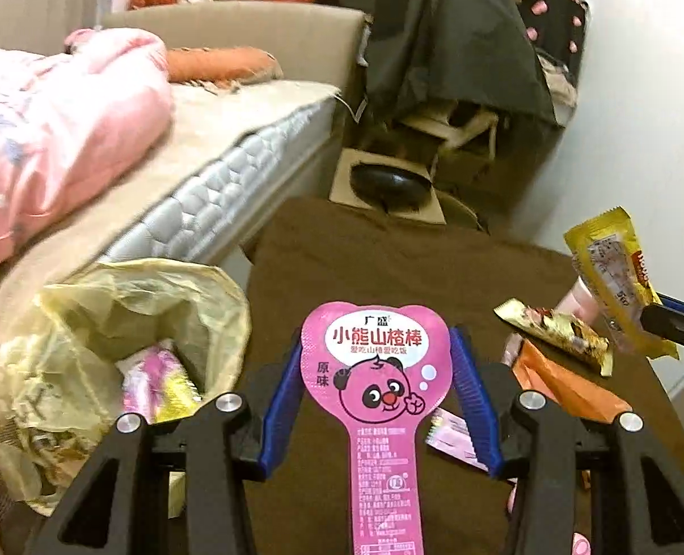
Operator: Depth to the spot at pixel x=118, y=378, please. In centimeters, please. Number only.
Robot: 31.3
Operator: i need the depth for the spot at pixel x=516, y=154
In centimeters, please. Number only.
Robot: 107.7
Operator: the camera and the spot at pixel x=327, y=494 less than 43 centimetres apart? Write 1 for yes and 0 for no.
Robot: 1
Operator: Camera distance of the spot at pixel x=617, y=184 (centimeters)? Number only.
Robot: 77.9
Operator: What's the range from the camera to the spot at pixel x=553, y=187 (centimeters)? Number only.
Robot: 123.1
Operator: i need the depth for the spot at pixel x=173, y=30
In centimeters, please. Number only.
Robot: 116.7
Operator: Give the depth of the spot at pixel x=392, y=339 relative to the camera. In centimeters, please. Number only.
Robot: 11.1
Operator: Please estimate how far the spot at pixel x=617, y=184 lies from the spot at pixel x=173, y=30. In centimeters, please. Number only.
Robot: 188.1
